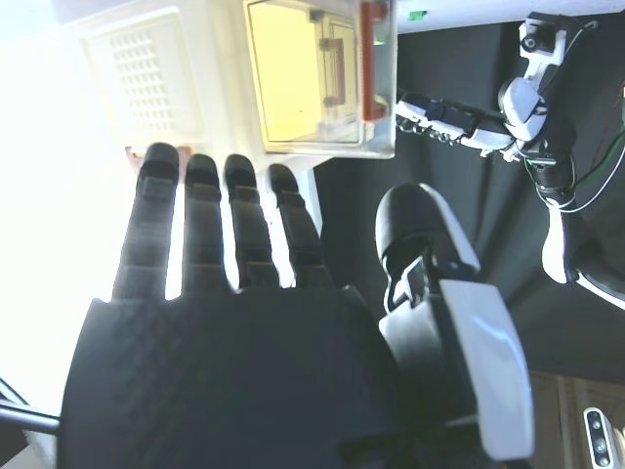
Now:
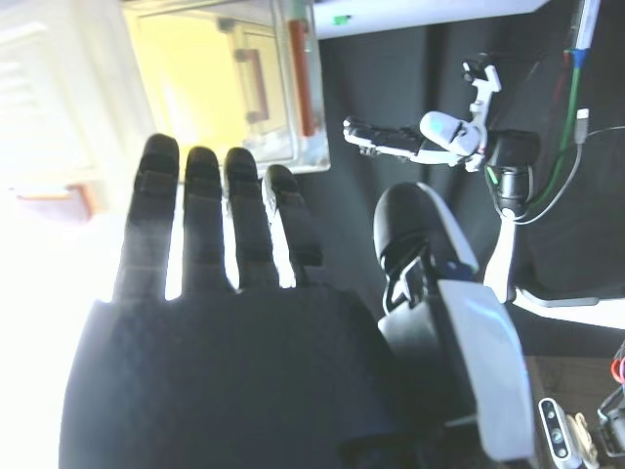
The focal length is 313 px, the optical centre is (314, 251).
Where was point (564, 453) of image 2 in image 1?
[606, 463]
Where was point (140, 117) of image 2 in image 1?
[245, 90]
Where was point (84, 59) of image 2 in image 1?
[208, 38]
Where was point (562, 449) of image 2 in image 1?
[604, 459]
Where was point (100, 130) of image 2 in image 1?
[211, 99]
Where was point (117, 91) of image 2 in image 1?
[230, 67]
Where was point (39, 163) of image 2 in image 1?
[154, 126]
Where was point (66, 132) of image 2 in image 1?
[182, 100]
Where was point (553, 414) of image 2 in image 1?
[598, 425]
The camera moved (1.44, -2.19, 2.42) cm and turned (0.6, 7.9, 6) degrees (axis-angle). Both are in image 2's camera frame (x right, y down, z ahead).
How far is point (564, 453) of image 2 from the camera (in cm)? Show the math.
Same point in image 1: (606, 463)
Lens distortion: too large to triangulate
Depth by eye ≈ 30.1 cm
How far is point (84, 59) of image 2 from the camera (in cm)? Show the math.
Same point in image 1: (208, 38)
Lens distortion: too large to triangulate
Depth by eye ≈ 15.1 cm
